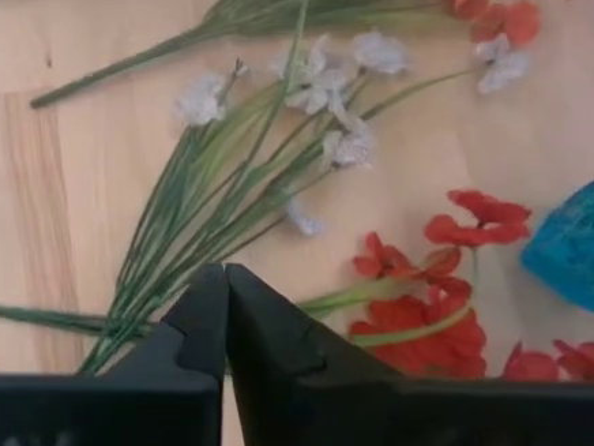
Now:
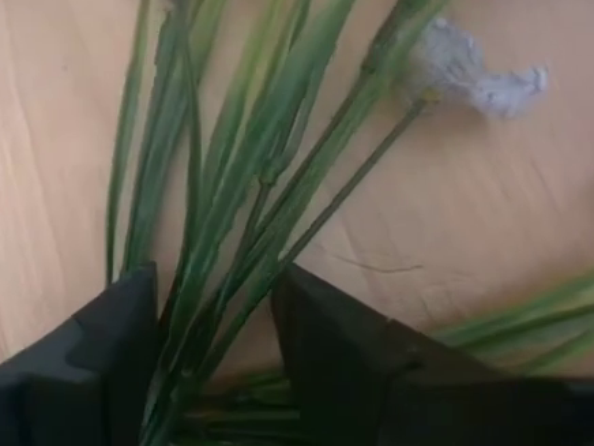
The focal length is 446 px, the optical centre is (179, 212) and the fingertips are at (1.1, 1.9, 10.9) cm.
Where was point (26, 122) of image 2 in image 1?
[105, 182]
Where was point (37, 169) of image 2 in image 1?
[107, 208]
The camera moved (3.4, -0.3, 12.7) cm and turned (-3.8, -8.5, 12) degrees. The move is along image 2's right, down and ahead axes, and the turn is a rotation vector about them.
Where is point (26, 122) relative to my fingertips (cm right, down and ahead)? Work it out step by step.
In image 1: (105, 182)
Lens distortion: small
Corrected for the turn = (105, 182) rotated by (3.8, 8.5, -12) degrees = (164, 162)
Disparity in x = 164 - 26 = 138 px
Pixels from centre = 164 - 179 = -15 px
Depth = (focal length * move right - pixels from centre * move ahead) / disparity = (446 * 3.4 - (-15) * 12.7) / 138 = (1516.4 - (-190.5)) / 138 = 1706.9 / 138 = 12.4 cm
Right of the camera = (x - centre x) * depth / focal length = (26 - 179) * 12.4 / 446 = -4.3 cm
Down from the camera = (y - centre y) * depth / focal length = (122 - 212) * 12.4 / 446 = -2.5 cm
Offset = (right, down, depth) - fingertips = (-4.3, -2.5, 12.4) - (1.1, 1.9, 10.9) = (-5.4, -4.4, 1.5) cm
Is that point where the fingertips would close? no
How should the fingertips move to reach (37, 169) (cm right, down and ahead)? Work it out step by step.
In image 1: (107, 208)
Lens distortion: small
Corrected for the turn = (107, 208) rotated by (3.8, 8.5, -12) degrees = (171, 187)
Disparity in x = 171 - 37 = 134 px
Pixels from centre = 171 - 179 = -8 px
Depth = (focal length * move right - pixels from centre * move ahead) / disparity = (446 * 3.4 - (-8) * 12.7) / 134 = (1516.4 - (-101.6)) / 134 = 1618 / 134 = 12.1 cm
Right of the camera = (x - centre x) * depth / focal length = (37 - 179) * 12.1 / 446 = -3.9 cm
Down from the camera = (y - centre y) * depth / focal length = (169 - 212) * 12.1 / 446 = -1.2 cm
Offset = (right, down, depth) - fingertips = (-3.9, -1.2, 12.1) - (1.1, 1.9, 10.9) = (-5.0, -3.1, 1.2) cm
Is that point where the fingertips would close? no
